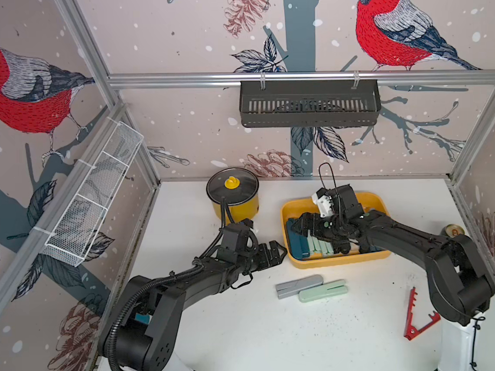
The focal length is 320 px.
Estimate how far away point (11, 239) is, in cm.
64.4
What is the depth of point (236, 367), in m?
0.809
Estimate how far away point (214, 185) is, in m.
1.064
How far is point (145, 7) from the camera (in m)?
0.823
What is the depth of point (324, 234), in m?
0.856
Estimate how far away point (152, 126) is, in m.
1.088
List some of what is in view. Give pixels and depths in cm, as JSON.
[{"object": "black hanging wire basket", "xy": [284, 103], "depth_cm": 108.2}]
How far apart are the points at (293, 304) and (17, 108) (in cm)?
80.8
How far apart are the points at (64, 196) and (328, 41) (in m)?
0.790
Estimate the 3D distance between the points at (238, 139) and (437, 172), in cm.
79.7
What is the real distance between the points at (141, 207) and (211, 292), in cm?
71.3
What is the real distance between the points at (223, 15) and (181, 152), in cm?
51.4
